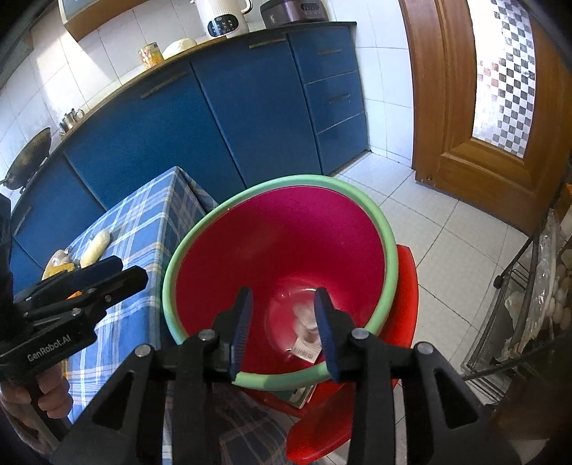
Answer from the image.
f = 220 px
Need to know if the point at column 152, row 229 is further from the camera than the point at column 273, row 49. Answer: no
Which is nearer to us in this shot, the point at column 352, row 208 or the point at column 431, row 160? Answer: the point at column 352, row 208
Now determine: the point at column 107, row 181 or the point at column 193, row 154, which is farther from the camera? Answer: the point at column 193, row 154
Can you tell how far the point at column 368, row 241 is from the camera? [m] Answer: 0.238 m
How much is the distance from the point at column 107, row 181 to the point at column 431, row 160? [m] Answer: 1.229 m
